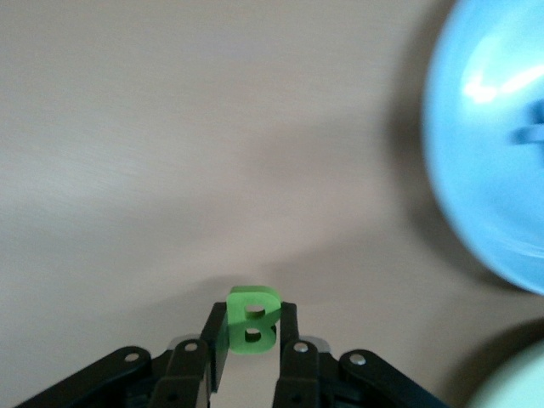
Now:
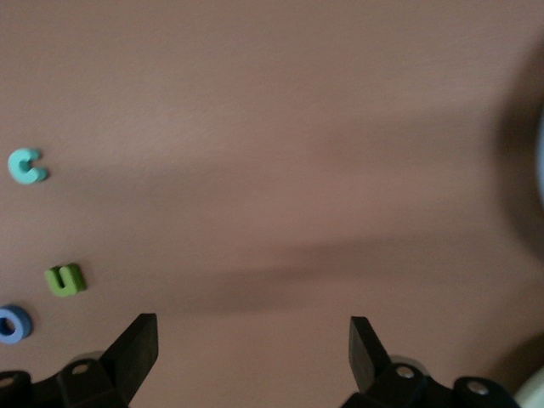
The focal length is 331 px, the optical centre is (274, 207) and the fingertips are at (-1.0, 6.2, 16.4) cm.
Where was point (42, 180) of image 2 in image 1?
out of view
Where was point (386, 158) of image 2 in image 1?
[308, 173]
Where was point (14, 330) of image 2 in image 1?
out of view
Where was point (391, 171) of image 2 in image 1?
[316, 187]
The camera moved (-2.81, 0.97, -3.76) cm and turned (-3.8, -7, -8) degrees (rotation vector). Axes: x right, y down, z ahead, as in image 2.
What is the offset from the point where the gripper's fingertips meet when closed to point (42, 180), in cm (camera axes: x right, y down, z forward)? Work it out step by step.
Match in image 1: out of view, so can't triangulate
Depth by eye ≈ 25.2 cm
Right of the camera ≈ -18.0 cm
Down from the camera ≈ -2.1 cm
From the fingertips = (right, down, depth) − fingertips = (-18.0, -2.1, 25.2) − (-1.0, 6.2, 16.4) = (-17.0, -8.3, 8.8) cm
Would closing now pinch that exact spot? no
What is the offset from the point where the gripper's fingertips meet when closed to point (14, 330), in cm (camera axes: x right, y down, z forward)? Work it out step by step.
Match in image 1: out of view, so can't triangulate
Depth by eye ≈ 28.4 cm
Right of the camera ≈ -22.6 cm
Down from the camera ≈ 10.6 cm
From the fingertips = (right, down, depth) − fingertips = (-22.6, 10.6, 28.4) − (-1.0, 6.2, 16.4) = (-21.6, 4.4, 12.0) cm
Would closing now pinch that exact spot? no
